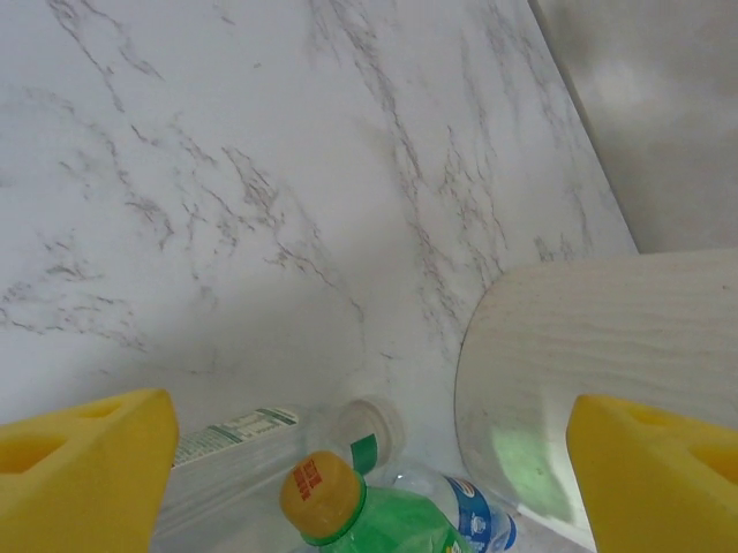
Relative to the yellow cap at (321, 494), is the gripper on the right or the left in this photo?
right
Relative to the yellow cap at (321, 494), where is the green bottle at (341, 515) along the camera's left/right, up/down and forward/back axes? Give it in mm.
right 8 millimetres, then down 9 millimetres, then forward 2 millimetres
